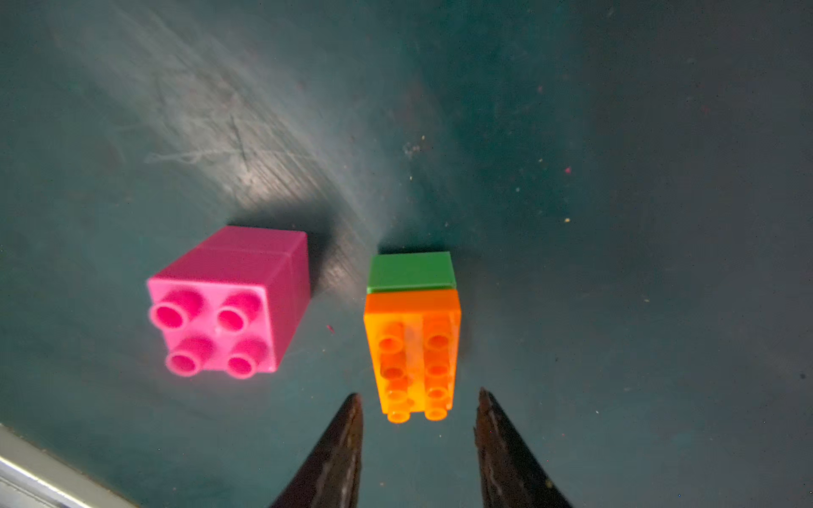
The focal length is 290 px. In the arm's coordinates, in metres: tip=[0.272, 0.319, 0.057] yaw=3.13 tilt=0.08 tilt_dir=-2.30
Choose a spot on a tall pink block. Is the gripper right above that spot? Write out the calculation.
Tall pink block: pixel (228, 299)
Going straight down, the gripper lands at: (408, 378)
Gap right in the image ≈ -0.052 m
Gap up in the image ≈ 0.039 m
Image right, in the arm's axes = (cos(yaw), sin(yaw)) = (cos(3.13), sin(3.13)) = (-1.000, 0.012)
Image up, in the arm's axes = (-sin(yaw), cos(yaw)) = (-0.012, -1.000)
Move = gap right × image right + gap up × image up = -0.052 × (-1.000, 0.012) + 0.039 × (-0.012, -1.000) = (0.052, -0.040) m
New position = tip + move = (0.272, 0.319) + (0.052, -0.040) = (0.324, 0.279) m
Length of the move = √(0.052² + (-0.040)²) = 0.066 m
Lined up (within 0.02 m)? 0.066 ≥ 0.02, so no
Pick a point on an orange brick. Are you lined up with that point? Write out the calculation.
Orange brick: pixel (413, 352)
Going straight down, the gripper lands at: (408, 378)
Gap right in the image ≈ 0.002 m
Gap up in the image ≈ 0.012 m
Image right, in the arm's axes = (cos(yaw), sin(yaw)) = (cos(3.13), sin(3.13)) = (-1.000, 0.012)
Image up, in the arm's axes = (-sin(yaw), cos(yaw)) = (-0.012, -1.000)
Move = gap right × image right + gap up × image up = 0.002 × (-1.000, 0.012) + 0.012 × (-0.012, -1.000) = (-0.002, -0.012) m
New position = tip + move = (0.272, 0.319) + (-0.002, -0.012) = (0.270, 0.307) m
Length of the move = √((-0.002)² + (-0.012)²) = 0.012 m
Lined up (within 0.02 m)? 0.012 < 0.02, so yes
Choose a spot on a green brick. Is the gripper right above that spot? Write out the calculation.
Green brick: pixel (411, 272)
Going straight down, the gripper lands at: (408, 378)
Gap right in the image ≈ 0.002 m
Gap up in the image ≈ 0.034 m
Image right, in the arm's axes = (cos(yaw), sin(yaw)) = (cos(3.13), sin(3.13)) = (-1.000, 0.012)
Image up, in the arm's axes = (-sin(yaw), cos(yaw)) = (-0.012, -1.000)
Move = gap right × image right + gap up × image up = 0.002 × (-1.000, 0.012) + 0.034 × (-0.012, -1.000) = (-0.002, -0.034) m
New position = tip + move = (0.272, 0.319) + (-0.002, -0.034) = (0.270, 0.285) m
Length of the move = √((-0.002)² + (-0.034)²) = 0.034 m
Lined up (within 0.02 m)? 0.034 ≥ 0.02, so no
